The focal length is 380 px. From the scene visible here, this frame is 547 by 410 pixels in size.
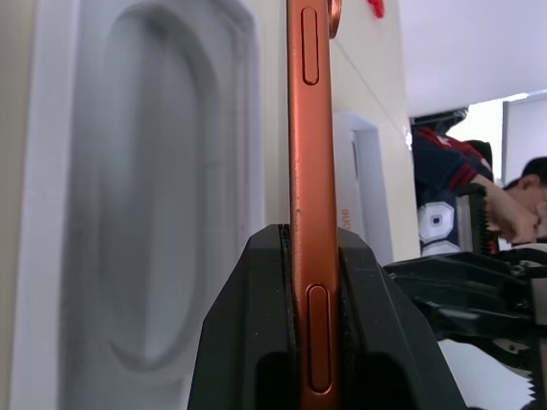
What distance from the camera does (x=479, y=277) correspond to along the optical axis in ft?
0.47

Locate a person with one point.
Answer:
(524, 192)

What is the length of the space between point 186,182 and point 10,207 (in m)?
0.07

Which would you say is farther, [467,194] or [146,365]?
[467,194]

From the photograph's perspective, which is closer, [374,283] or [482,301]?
[374,283]

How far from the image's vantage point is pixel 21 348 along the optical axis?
92 millimetres

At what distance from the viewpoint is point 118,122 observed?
123 mm

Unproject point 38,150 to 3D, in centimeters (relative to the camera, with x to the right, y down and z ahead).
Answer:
(-6.3, -1.5, 10.0)

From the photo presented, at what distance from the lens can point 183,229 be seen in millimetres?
146

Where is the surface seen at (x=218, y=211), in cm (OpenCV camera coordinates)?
(-2.4, 0.3, 16.7)

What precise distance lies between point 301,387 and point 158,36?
0.14 m

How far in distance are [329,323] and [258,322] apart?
14mm

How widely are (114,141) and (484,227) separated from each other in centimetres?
19.8

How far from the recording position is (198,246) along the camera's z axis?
0.15m

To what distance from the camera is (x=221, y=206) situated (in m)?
0.17

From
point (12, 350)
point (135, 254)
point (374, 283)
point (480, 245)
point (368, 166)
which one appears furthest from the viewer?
point (368, 166)

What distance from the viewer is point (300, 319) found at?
0.215 ft

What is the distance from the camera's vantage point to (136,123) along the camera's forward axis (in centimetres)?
13.1
